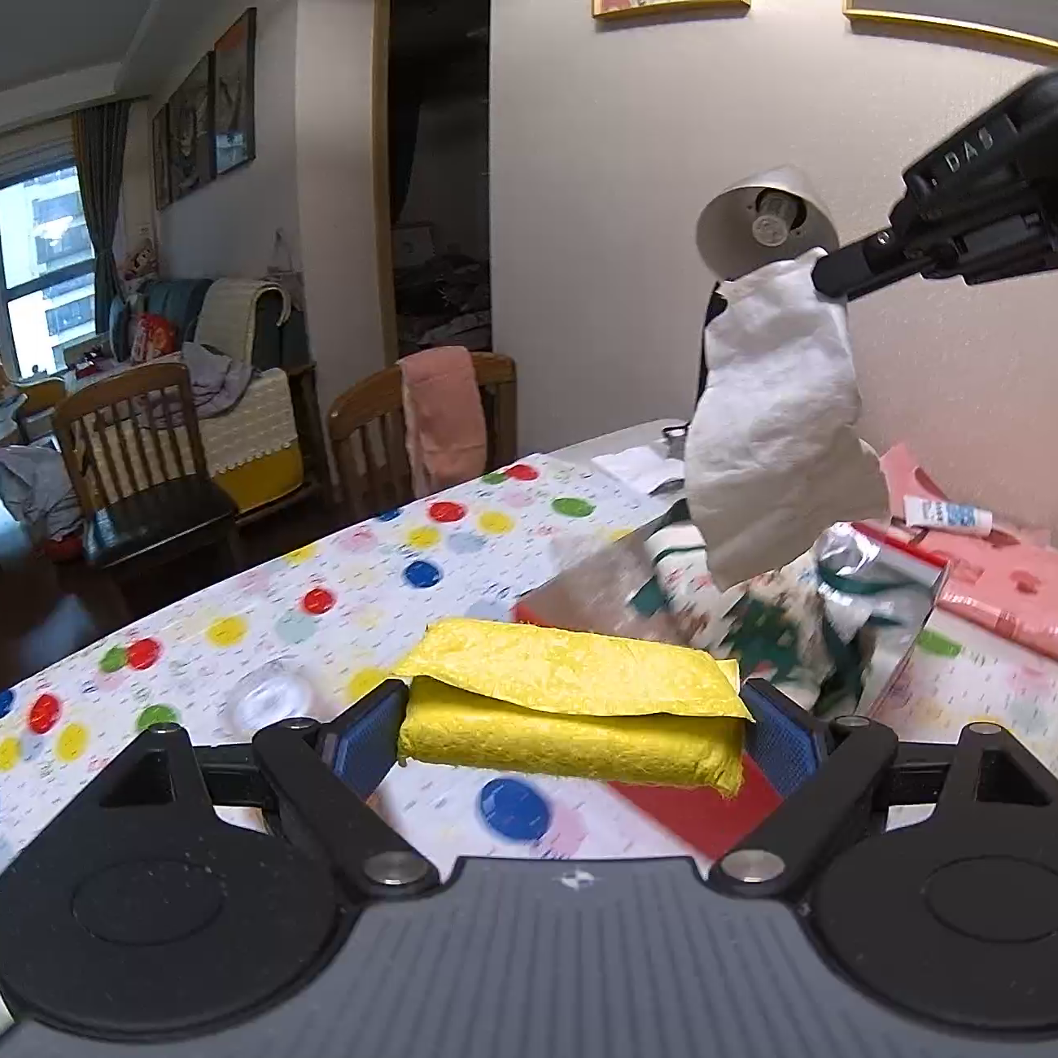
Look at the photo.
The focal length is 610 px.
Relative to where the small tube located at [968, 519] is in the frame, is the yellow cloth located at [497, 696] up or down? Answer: down
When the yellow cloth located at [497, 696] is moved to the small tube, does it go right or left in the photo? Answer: right
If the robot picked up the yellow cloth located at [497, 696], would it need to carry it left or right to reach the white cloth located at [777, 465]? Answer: right
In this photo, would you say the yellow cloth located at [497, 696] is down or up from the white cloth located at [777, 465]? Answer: down
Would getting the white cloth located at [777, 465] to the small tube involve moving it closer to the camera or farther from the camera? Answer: farther
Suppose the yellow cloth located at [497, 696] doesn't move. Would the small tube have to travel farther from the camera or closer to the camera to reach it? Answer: closer
